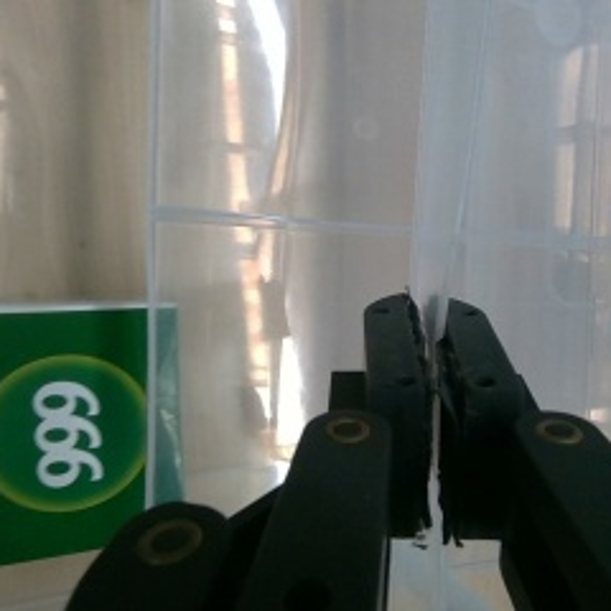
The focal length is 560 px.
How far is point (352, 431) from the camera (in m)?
0.07
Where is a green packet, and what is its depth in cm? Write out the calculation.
Location: (39, 365)
Edge pixels: (48, 306), (69, 552)
Apparent size = √((69 - 48)² + (552 - 306)²) = 247 px
Actual size ≈ 8.5 cm
Distance from the camera = focal length · actual size / apparent size = 560 · 8.5 / 247 = 19.3 cm
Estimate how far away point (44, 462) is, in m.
0.18
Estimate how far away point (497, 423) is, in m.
0.08
